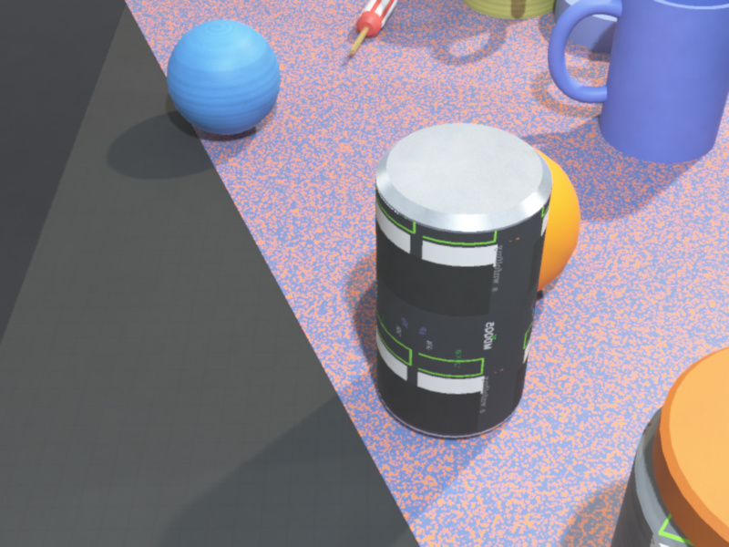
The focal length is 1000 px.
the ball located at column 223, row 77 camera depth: 56 centimeters
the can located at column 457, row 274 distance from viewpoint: 36 centimeters
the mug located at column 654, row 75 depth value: 55 centimeters
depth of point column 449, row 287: 37 centimeters
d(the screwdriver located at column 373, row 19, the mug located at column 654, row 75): 21 centimeters
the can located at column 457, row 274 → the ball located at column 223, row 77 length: 25 centimeters
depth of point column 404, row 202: 36 centimeters
